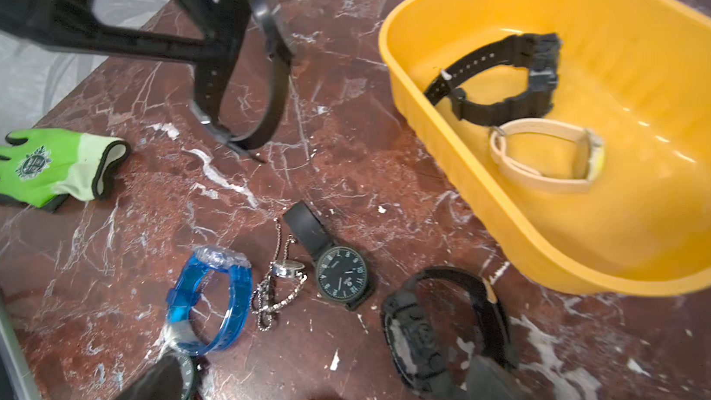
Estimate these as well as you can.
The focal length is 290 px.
Would pulling the yellow storage box at (653, 66) to the left bring it closer to the centre of the photo?
yes
From the camera's own point of view, is the chunky black watch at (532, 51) toward its left or right?
right
To come at the chunky black watch from its side facing away from the gripper, should you approach it from its right or left, in the camera's view?
right
